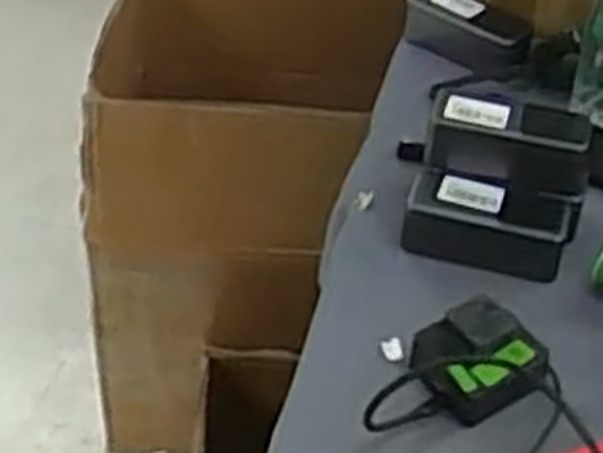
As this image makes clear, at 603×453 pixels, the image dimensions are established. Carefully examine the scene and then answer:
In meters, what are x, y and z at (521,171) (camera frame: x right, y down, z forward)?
(0.179, -0.044, 0.917)

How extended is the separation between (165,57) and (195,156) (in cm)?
41.9

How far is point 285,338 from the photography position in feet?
4.84

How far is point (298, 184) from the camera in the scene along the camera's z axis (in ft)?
4.48

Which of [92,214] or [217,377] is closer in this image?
[92,214]

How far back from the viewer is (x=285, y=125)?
1.32 metres

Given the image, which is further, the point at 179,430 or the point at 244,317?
the point at 179,430

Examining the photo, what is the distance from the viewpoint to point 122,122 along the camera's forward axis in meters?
1.33

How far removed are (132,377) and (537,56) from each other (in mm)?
708

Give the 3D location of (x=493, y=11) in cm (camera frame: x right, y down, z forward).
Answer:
(19.9, -22.3, 116.0)

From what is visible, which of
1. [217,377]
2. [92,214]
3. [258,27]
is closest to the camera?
[92,214]

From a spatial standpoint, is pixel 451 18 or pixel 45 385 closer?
pixel 451 18

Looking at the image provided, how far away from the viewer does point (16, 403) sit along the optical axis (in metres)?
1.76

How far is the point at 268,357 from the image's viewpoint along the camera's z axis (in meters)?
1.50

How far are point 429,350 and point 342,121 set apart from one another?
1.807ft

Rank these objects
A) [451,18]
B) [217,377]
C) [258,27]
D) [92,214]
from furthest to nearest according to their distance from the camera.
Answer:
[258,27] > [217,377] > [92,214] > [451,18]

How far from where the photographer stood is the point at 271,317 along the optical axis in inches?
57.59

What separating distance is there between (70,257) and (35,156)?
23.1 cm

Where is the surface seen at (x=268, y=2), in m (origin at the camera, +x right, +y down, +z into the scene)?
(-0.050, -0.333, 1.676)

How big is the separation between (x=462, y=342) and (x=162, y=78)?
103.6 cm

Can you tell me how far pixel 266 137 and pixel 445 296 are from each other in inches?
20.74

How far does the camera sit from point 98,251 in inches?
55.43

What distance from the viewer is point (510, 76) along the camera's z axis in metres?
1.11
